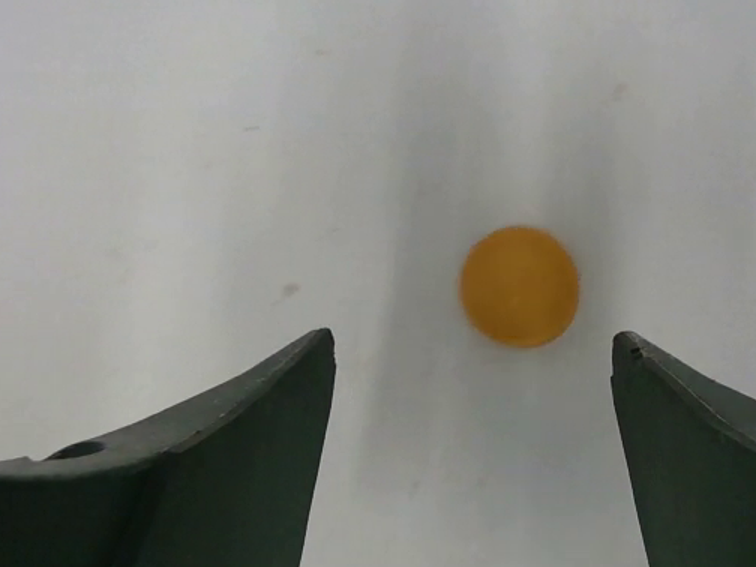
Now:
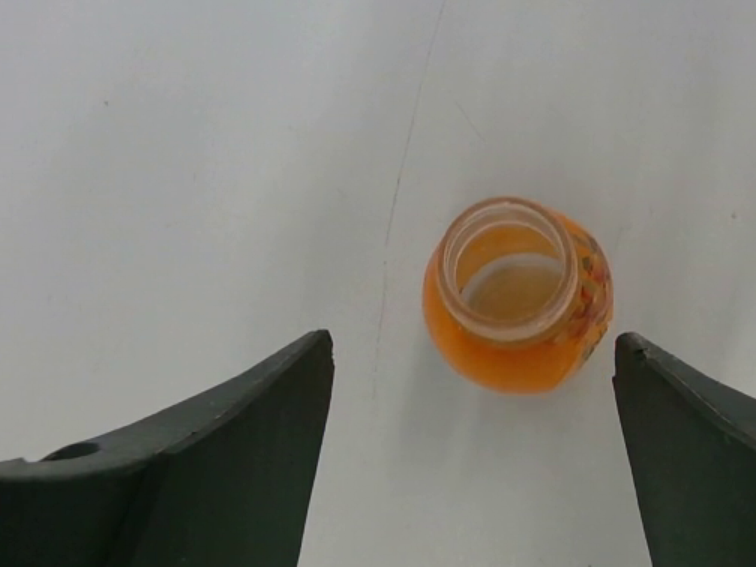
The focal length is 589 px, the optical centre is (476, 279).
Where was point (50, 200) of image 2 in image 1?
out of view
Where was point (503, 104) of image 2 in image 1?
out of view
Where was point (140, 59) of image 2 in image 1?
out of view
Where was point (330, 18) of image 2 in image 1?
out of view
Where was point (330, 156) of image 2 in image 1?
out of view
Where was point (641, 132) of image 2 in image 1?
out of view
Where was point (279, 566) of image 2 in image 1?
on the gripper
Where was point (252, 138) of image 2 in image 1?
out of view
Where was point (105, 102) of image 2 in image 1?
out of view
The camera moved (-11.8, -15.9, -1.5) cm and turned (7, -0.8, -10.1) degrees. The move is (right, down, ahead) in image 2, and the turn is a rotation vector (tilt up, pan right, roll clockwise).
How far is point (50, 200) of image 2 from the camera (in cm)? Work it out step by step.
Same point in image 1: out of view, so can't triangulate
Depth ≈ 30.7 cm
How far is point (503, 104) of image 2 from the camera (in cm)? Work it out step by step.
Same point in image 1: out of view, so can't triangulate
Depth ≈ 28.6 cm
